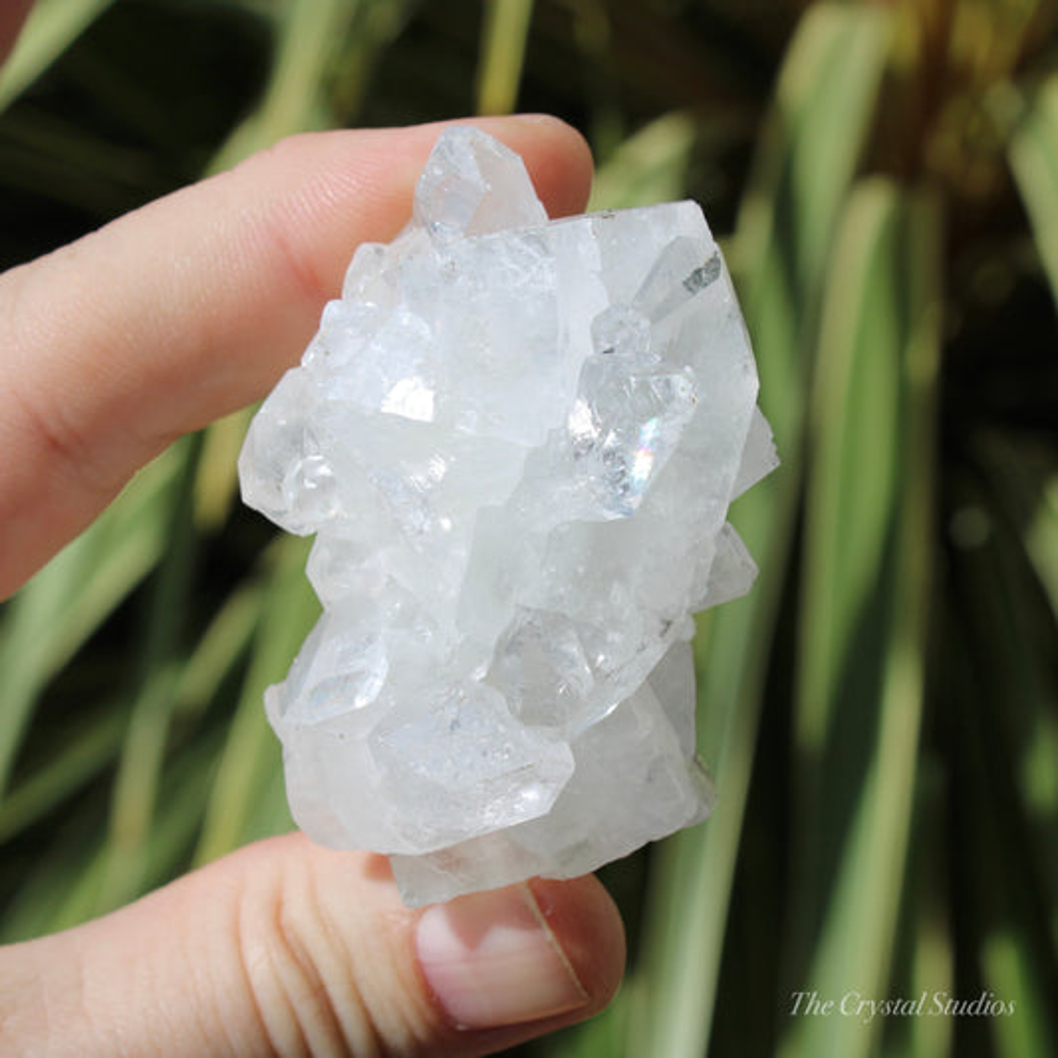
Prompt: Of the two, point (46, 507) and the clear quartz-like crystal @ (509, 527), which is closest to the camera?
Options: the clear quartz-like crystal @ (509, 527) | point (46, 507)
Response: the clear quartz-like crystal @ (509, 527)

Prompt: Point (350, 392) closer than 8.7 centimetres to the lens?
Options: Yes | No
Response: No

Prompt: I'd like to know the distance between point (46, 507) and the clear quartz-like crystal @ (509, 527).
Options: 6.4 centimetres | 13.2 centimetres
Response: 6.4 centimetres

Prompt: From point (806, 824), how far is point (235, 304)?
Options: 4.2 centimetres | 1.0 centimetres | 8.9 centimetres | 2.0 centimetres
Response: 8.9 centimetres

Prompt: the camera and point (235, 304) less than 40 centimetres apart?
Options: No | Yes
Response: Yes

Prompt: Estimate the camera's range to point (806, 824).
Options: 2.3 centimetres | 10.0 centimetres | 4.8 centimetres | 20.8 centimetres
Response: 20.8 centimetres

